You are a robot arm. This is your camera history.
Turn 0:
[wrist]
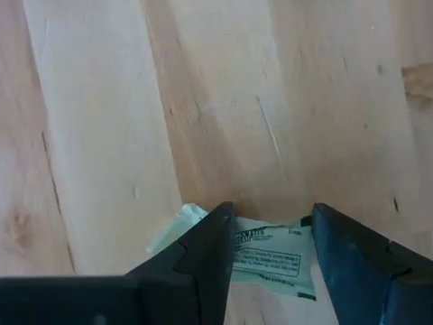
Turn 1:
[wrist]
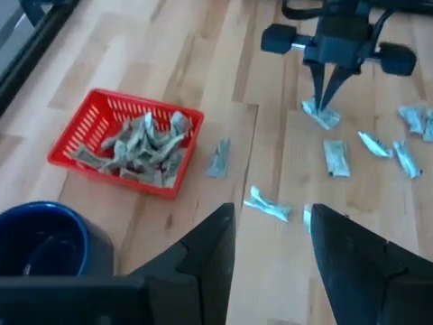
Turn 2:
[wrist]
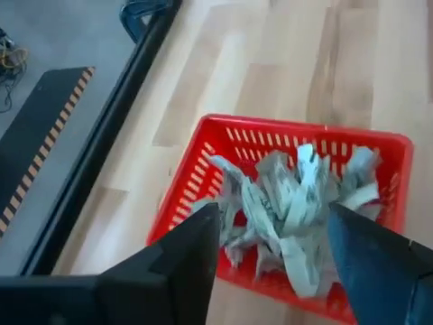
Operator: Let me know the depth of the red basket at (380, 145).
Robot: Around 0.186 m.
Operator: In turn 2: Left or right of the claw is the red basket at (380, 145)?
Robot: Right.
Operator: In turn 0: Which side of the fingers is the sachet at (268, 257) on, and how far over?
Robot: Left: 0.003 m.
